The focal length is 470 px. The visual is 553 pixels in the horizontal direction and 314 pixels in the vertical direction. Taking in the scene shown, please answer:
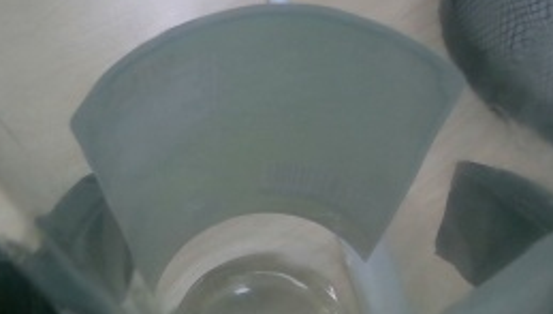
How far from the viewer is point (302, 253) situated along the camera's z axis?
16.2 centimetres

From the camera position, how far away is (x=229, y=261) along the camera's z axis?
0.518 feet

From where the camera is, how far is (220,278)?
0.15m

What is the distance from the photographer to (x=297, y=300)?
0.14m

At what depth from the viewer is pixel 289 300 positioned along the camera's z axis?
14.2cm

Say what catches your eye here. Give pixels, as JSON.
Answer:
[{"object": "bottle", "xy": [255, 118]}]
